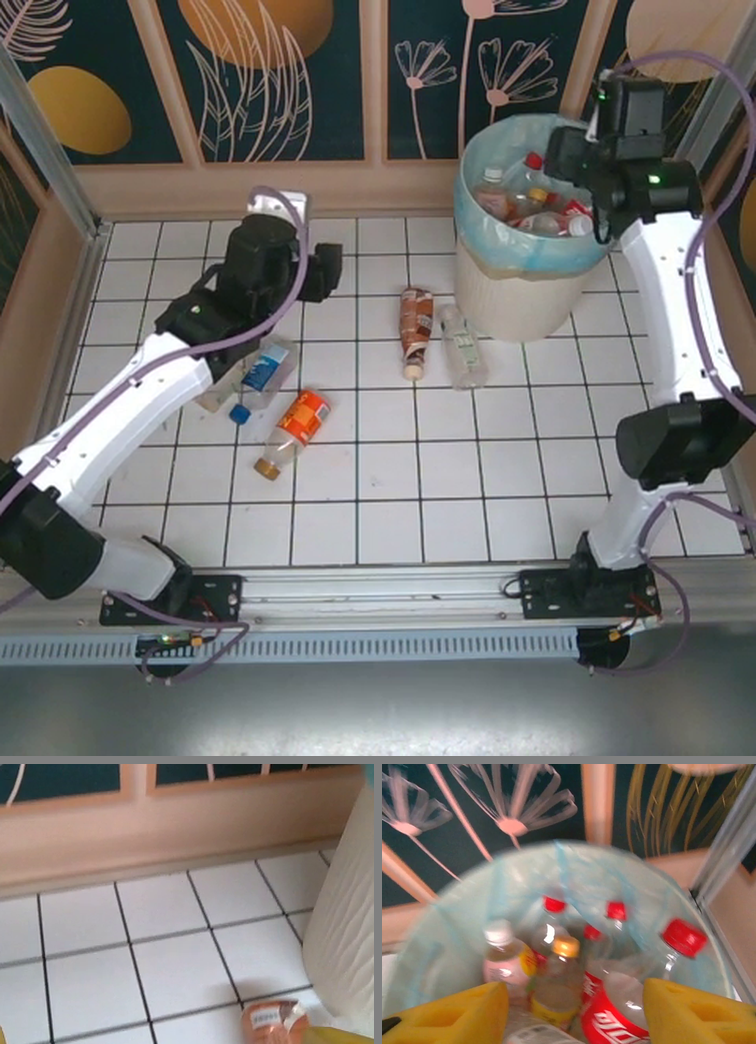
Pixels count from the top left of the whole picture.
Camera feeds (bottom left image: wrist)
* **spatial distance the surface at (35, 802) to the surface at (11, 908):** 14 cm
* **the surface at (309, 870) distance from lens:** 61 cm
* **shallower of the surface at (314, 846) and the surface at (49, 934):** the surface at (49, 934)
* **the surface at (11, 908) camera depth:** 51 cm
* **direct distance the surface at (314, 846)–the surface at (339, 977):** 27 cm
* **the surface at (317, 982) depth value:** 48 cm
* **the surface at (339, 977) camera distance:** 43 cm
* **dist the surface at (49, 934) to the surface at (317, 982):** 31 cm
